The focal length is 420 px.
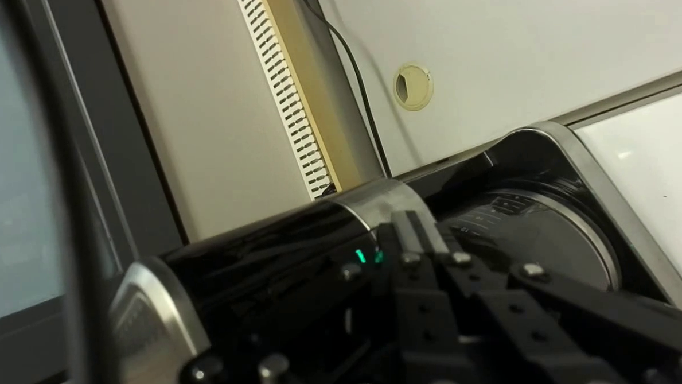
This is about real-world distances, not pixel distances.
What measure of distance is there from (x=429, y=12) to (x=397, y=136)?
7.20 inches

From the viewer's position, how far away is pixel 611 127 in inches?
13.98

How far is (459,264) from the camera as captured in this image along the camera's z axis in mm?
129

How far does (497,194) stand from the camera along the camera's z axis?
1.131 feet

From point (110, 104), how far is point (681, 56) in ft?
2.01

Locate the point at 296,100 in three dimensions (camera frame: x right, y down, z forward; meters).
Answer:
(-0.064, -0.132, 0.609)

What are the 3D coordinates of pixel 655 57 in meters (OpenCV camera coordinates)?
(0.307, -0.131, 0.417)

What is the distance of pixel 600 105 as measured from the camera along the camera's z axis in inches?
18.11

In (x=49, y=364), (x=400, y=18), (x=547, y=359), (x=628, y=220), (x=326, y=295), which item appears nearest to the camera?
(x=547, y=359)

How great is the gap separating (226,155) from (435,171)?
0.33 m

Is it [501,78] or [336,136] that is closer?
[501,78]

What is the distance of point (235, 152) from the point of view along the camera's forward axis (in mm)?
592

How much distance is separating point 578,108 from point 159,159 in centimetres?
50.4

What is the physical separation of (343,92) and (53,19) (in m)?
0.39

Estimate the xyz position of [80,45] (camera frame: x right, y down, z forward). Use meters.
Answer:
(-0.317, -0.178, 0.508)

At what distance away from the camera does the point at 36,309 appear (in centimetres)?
41.2

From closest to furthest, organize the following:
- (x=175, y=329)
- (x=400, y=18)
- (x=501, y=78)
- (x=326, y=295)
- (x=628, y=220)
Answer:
(x=326, y=295) < (x=175, y=329) < (x=628, y=220) < (x=501, y=78) < (x=400, y=18)

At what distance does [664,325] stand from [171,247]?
0.51m

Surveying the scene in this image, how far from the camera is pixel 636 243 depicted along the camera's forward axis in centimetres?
32.4

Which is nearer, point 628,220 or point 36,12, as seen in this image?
point 628,220

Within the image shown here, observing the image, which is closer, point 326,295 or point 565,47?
point 326,295

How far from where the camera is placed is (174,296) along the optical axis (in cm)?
13.9

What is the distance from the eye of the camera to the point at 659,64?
0.42 meters
